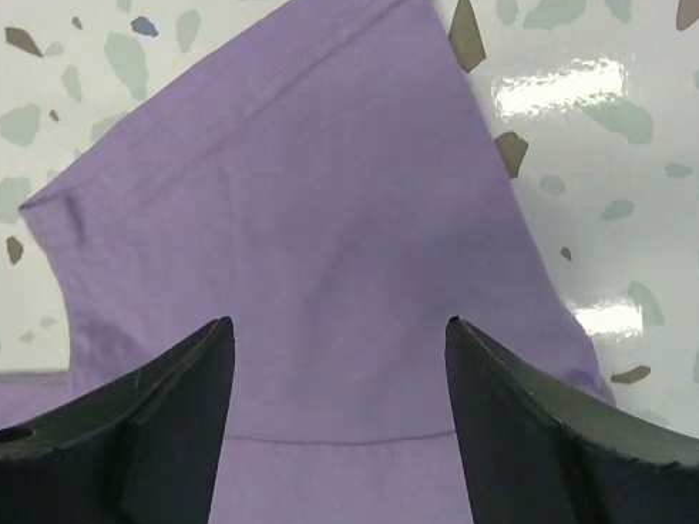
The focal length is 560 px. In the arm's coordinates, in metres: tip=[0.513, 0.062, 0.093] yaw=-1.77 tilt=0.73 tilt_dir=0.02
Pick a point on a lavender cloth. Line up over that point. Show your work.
Lavender cloth: at (311, 190)
Spot straight below the gripper: (376, 281)
Error right in the image ≈ -0.025 m
Error up in the image ≈ 0.035 m
Image right, in the arm's axes = (cos(yaw), sin(yaw)) = (cos(-1.77), sin(-1.77)) = (-0.198, -0.980)
Image up, in the arm's axes = (-sin(yaw), cos(yaw)) = (0.980, -0.198)
Move = error right × image right + error up × image up = -0.025 × (-0.198, -0.980) + 0.035 × (0.980, -0.198) = (0.039, 0.018) m
Target = tip + move = (0.513, 0.062) + (0.039, 0.018) = (0.552, 0.080) m
Length of the move = √(0.039² + 0.018²) = 0.043 m
Lined up before the move (within 0.02 m)? 0.043 ≥ 0.02, so no
